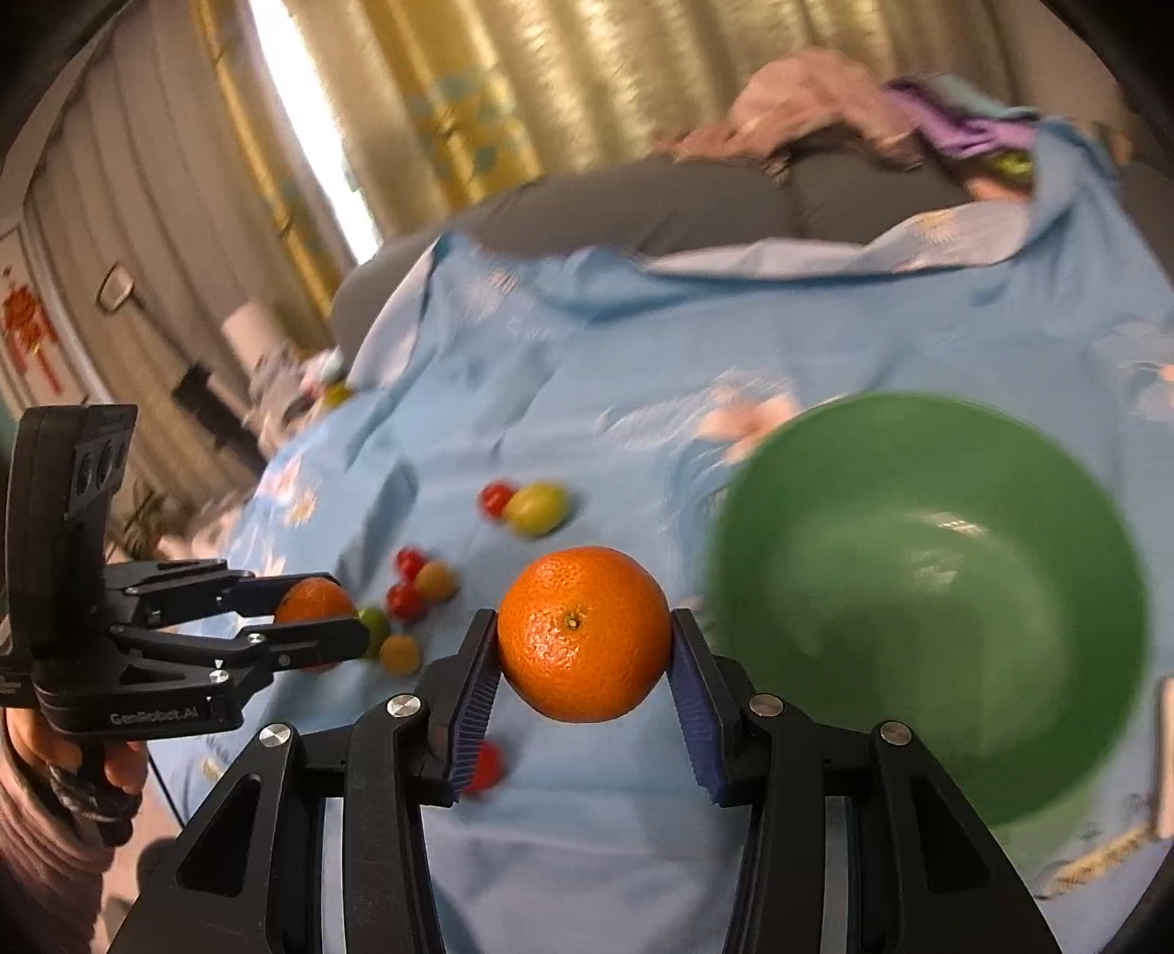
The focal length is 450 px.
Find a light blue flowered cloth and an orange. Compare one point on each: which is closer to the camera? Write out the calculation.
Light blue flowered cloth: at (588, 351), depth: about 49.6 cm
Orange: at (585, 633), depth: about 10.3 cm
Compare the depths: 10.3 < 49.6
Answer: orange
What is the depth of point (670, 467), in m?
0.295
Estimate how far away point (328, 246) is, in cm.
87.1
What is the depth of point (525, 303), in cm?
57.0
